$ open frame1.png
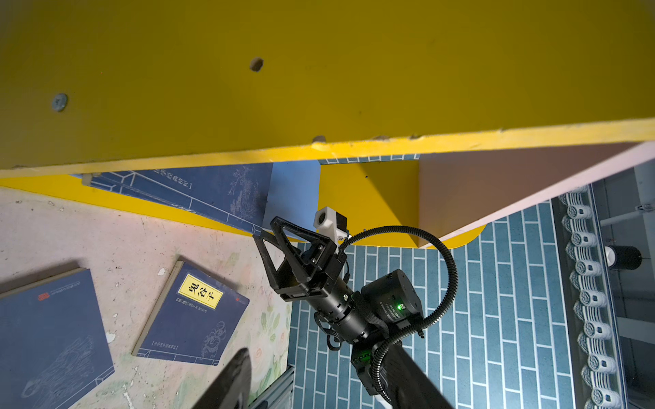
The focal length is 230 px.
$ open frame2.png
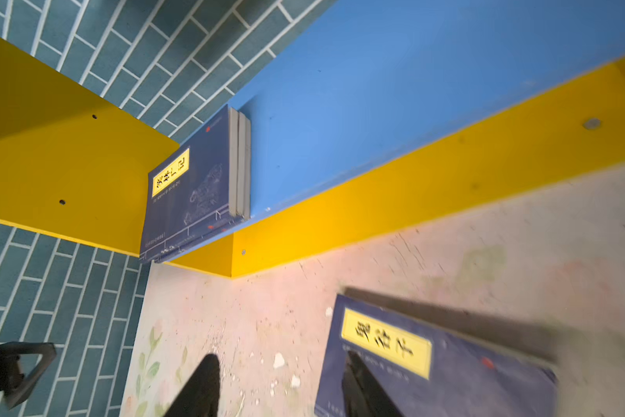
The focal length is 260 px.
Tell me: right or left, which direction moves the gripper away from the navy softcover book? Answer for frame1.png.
right
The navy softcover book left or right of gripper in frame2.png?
right
